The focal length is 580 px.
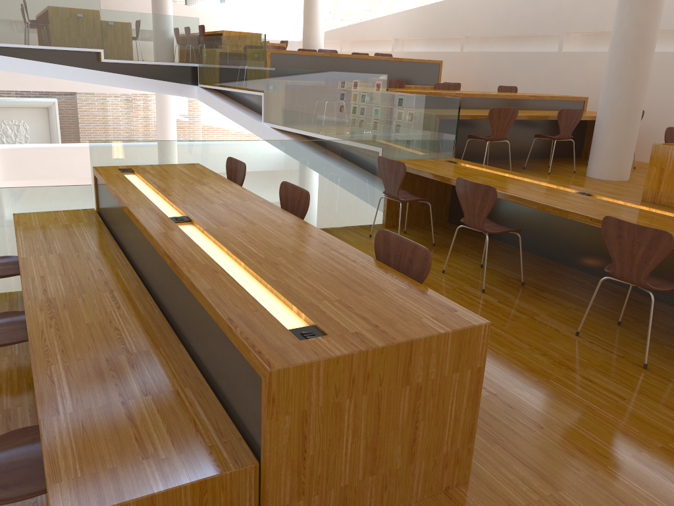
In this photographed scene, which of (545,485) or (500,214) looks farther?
(500,214)

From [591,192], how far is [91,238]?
3.34 metres

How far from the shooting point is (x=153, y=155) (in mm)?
4354

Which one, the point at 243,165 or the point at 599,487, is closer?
the point at 599,487

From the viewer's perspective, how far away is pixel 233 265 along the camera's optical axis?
231cm

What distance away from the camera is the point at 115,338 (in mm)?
2289

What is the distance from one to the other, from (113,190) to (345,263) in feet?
5.80

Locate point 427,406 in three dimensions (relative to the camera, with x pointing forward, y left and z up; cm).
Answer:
(181, -28, -48)

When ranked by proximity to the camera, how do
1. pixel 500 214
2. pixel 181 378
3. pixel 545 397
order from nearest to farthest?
pixel 181 378 < pixel 545 397 < pixel 500 214

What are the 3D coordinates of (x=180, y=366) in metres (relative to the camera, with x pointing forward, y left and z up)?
(2.11, 0.57, -0.41)

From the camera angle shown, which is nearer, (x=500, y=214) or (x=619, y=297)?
(x=619, y=297)

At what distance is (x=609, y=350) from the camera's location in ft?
10.1

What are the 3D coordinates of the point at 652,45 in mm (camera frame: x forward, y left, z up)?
(5746, -3107, 2044)

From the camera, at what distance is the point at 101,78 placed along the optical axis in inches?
382

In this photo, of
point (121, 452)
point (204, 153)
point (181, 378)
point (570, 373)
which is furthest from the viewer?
point (204, 153)

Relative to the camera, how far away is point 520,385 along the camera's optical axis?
8.81 ft

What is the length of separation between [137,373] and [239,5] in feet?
48.4

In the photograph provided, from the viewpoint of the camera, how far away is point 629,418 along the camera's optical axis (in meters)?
2.47

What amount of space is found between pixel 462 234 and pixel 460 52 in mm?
6462

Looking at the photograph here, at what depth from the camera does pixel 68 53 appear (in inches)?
377

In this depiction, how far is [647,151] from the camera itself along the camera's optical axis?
765 centimetres

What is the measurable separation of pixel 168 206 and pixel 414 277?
154 centimetres

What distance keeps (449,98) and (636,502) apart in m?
4.15
